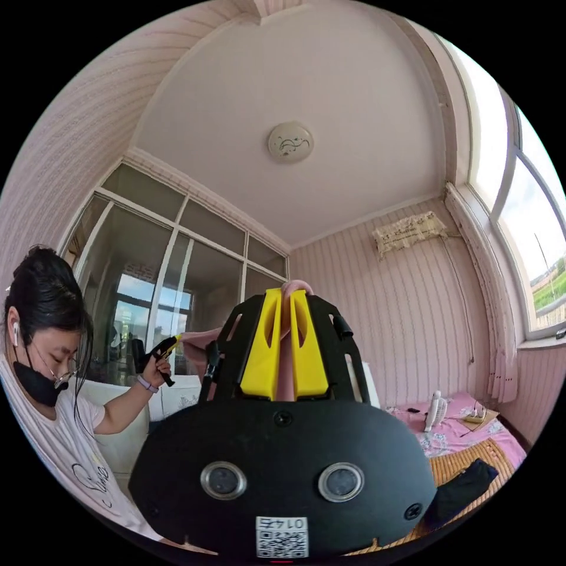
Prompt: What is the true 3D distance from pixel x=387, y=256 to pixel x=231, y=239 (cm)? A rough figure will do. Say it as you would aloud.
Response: two hundred five centimetres

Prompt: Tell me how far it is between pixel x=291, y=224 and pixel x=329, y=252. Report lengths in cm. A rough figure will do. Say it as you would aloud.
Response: seventy-two centimetres

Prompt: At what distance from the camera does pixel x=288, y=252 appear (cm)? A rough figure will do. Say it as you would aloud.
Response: two hundred eighty-three centimetres

